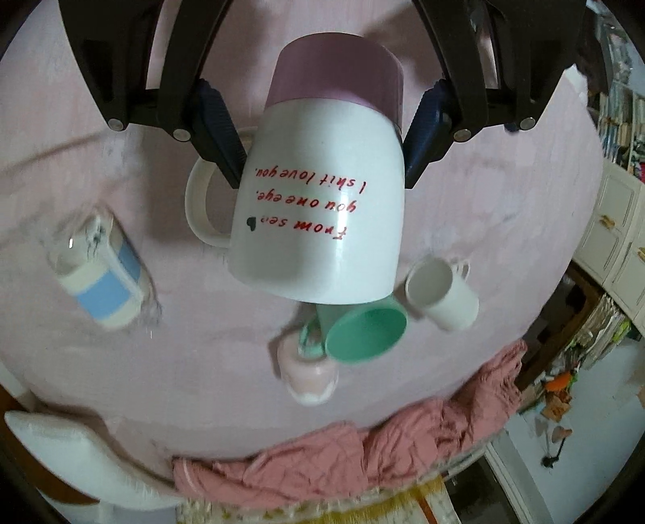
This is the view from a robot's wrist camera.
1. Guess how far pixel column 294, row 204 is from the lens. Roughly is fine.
approximately 8cm
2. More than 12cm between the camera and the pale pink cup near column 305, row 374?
yes
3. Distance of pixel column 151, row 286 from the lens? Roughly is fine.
approximately 23cm
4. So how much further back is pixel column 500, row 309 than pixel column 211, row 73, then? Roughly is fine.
approximately 37cm
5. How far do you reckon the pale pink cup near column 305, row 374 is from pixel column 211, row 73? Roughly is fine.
approximately 32cm
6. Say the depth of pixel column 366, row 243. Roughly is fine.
approximately 8cm
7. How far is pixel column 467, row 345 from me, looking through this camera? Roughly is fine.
approximately 56cm
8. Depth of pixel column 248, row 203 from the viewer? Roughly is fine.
approximately 9cm
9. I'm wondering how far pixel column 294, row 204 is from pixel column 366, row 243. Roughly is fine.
approximately 3cm
